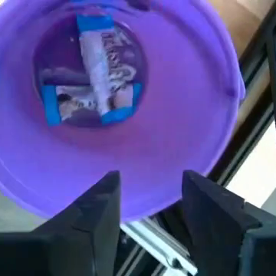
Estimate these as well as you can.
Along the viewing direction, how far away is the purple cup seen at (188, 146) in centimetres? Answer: 18.1
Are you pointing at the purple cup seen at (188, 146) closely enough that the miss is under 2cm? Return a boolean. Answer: false
